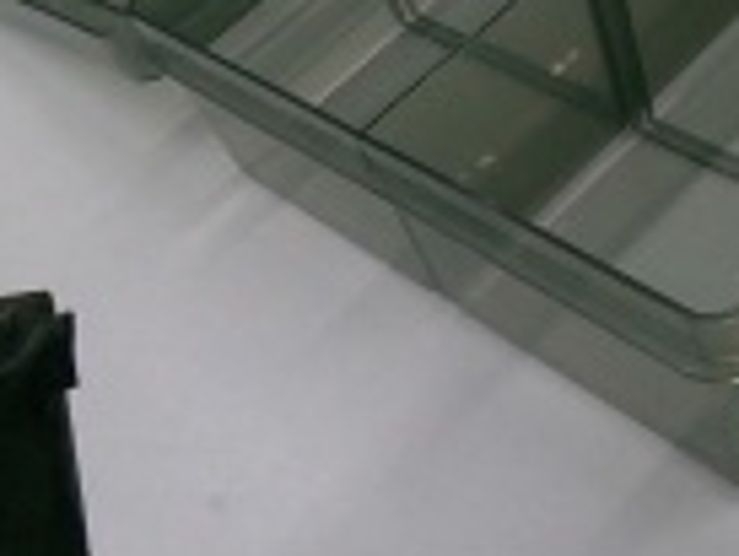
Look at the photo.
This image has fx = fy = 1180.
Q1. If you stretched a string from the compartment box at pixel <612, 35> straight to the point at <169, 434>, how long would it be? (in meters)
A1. ~0.098 m

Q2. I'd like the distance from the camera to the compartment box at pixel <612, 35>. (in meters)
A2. I'd say 0.190 m.

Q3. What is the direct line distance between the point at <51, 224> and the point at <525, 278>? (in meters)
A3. Around 0.131 m, point to point.

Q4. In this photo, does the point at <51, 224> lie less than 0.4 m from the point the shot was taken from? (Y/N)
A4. Y

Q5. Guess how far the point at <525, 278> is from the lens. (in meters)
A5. 0.147 m, roughly.

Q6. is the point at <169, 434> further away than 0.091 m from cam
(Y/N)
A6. Y

